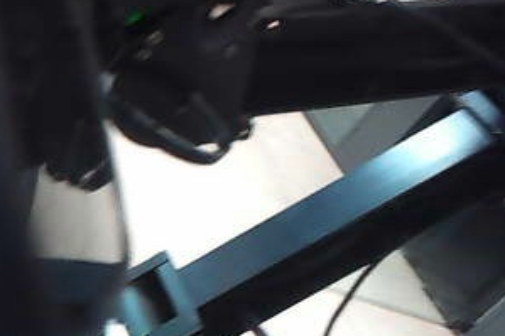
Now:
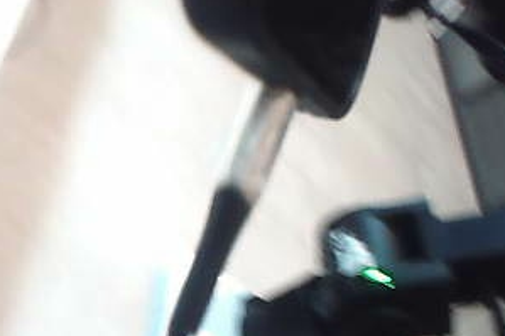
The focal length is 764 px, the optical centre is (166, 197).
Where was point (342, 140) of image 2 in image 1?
hidden
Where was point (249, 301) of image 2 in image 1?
out of view
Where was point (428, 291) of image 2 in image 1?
out of view
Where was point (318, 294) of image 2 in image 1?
out of view
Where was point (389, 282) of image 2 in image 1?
out of view
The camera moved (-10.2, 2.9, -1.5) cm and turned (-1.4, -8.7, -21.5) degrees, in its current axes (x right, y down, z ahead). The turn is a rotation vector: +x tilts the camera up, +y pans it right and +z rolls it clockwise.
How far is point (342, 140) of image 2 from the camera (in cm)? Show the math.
Same point in image 1: hidden, so can't triangulate
Depth: about 297.5 cm
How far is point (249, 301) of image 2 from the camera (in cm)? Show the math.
Same point in image 1: out of view, so can't triangulate
Depth: about 53.6 cm
